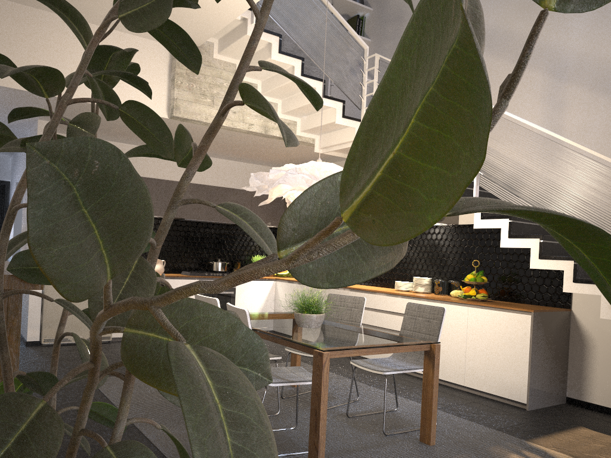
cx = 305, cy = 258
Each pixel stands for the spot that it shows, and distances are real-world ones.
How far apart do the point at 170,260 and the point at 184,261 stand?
23 cm

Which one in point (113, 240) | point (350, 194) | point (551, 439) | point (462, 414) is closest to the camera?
point (350, 194)

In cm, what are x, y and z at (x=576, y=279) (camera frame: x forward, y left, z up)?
(404, -207, -16)

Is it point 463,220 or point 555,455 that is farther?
point 463,220

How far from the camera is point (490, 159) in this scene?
4.67m

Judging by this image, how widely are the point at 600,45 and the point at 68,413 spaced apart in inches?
218

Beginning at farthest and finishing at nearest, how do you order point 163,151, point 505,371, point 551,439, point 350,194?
point 505,371
point 551,439
point 163,151
point 350,194

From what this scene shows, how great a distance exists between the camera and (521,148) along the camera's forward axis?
442 centimetres

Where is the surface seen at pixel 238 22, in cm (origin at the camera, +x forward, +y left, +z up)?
(557, 70, 249)

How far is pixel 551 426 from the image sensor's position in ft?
13.8

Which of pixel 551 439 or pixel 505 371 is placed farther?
pixel 505 371

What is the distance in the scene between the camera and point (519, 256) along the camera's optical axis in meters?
5.44

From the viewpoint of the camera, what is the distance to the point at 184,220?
8.02m

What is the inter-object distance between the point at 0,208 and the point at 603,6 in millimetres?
9249

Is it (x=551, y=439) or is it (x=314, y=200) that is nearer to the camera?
(x=314, y=200)

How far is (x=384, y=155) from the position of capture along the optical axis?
37 cm

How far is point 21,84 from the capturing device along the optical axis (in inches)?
43.3

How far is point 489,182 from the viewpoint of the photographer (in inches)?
184

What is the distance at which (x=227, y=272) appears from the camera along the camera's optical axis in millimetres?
8088

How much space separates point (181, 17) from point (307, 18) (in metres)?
1.35

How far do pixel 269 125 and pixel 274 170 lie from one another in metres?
3.01

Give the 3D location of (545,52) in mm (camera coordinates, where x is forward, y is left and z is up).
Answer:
(5313, -2409, 2072)

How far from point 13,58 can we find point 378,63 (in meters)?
3.77
